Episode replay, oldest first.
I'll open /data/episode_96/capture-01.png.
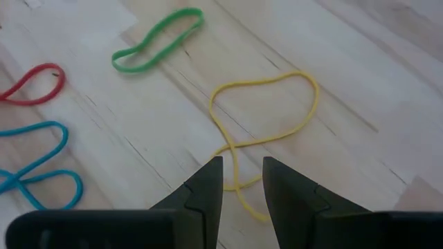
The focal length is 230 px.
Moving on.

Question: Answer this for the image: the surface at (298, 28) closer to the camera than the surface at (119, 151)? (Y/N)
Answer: N

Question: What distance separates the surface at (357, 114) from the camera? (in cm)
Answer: 14.7 cm

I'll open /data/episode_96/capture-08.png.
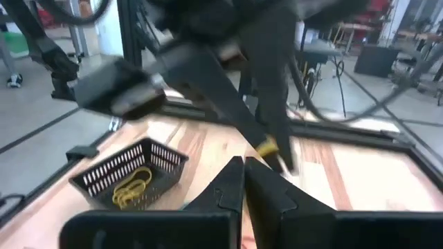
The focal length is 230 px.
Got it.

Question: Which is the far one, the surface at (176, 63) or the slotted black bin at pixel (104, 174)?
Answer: the slotted black bin at pixel (104, 174)

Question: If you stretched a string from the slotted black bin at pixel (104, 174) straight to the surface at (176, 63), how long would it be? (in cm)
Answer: 33.0 cm

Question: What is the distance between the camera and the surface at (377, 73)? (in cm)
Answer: 430.2 cm

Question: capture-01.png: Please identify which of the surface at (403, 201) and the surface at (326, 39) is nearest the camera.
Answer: the surface at (403, 201)

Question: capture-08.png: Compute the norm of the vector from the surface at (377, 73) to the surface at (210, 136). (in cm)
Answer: 491.0 cm

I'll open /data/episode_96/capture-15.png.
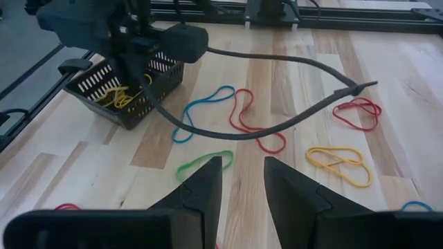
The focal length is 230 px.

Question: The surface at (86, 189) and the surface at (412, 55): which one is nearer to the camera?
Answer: the surface at (86, 189)

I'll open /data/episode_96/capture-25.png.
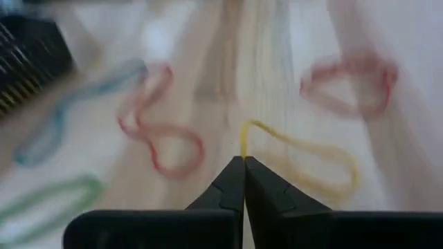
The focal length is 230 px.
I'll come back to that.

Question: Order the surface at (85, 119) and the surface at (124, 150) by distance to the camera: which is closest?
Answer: the surface at (124, 150)

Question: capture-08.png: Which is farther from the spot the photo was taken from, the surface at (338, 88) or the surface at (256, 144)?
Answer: the surface at (338, 88)

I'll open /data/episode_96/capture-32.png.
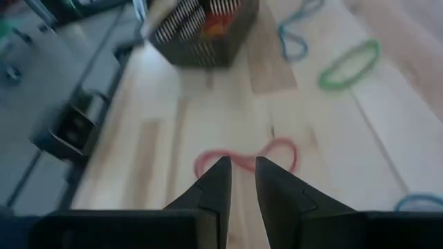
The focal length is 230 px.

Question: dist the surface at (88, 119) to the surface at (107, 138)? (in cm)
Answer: 2.9 cm

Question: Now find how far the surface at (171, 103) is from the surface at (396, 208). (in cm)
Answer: 22.4 cm

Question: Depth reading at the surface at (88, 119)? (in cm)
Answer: 24.9 cm

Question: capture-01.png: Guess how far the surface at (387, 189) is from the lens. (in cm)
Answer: 13.0 cm

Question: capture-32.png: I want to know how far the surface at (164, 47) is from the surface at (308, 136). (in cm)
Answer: 19.0 cm

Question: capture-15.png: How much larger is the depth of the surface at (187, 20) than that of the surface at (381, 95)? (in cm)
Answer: 18.5 cm

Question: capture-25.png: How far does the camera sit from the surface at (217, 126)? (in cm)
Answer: 17.7 cm

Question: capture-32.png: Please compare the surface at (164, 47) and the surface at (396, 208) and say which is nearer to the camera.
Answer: the surface at (396, 208)

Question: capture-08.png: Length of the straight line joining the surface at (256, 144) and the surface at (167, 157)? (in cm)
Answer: 33.1 cm

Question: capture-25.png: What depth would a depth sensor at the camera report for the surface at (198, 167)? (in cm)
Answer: 15.6 cm

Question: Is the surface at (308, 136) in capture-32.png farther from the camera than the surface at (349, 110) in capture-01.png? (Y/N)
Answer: Y

